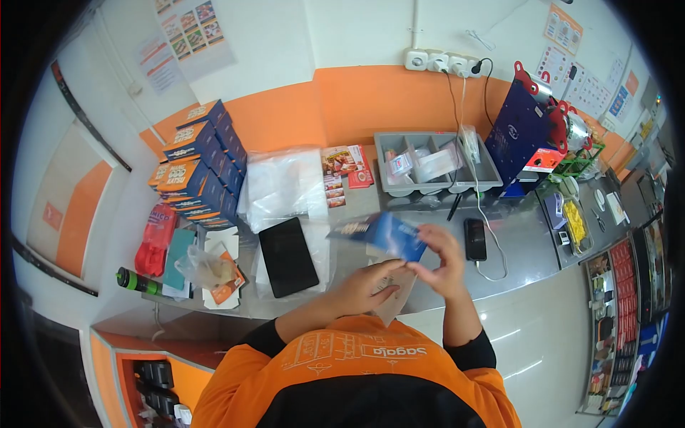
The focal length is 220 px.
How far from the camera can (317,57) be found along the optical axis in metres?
0.628

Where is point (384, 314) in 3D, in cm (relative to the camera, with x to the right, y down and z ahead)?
(7.4, 18.9, 39.3)

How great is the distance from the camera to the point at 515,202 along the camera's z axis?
77.3 centimetres

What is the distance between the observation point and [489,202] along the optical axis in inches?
31.90

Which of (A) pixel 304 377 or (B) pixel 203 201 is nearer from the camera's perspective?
(A) pixel 304 377

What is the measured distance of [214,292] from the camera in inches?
26.64

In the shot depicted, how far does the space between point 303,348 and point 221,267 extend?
56.2 cm

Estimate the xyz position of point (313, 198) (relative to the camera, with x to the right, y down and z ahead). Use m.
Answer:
(-0.119, -0.069, 0.792)

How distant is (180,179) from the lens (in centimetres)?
53.0

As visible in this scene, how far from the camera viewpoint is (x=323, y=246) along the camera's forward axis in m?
0.727

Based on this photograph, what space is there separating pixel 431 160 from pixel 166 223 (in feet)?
3.933

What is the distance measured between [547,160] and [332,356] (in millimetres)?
874

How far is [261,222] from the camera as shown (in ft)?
2.553

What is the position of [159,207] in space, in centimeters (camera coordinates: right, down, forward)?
(-94.6, -5.1, 80.1)

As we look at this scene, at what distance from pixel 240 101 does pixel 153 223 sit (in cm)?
71.8

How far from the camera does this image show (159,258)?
719 millimetres

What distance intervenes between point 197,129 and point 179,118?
8.36 inches

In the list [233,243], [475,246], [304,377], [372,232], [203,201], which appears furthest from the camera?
[233,243]

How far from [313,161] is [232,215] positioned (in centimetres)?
39.4

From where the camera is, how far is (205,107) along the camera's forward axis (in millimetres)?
569

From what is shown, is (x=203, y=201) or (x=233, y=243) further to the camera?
(x=233, y=243)

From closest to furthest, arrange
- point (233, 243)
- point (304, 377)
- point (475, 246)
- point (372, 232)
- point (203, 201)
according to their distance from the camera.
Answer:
point (304, 377), point (372, 232), point (203, 201), point (475, 246), point (233, 243)

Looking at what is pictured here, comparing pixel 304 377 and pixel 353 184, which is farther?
pixel 353 184
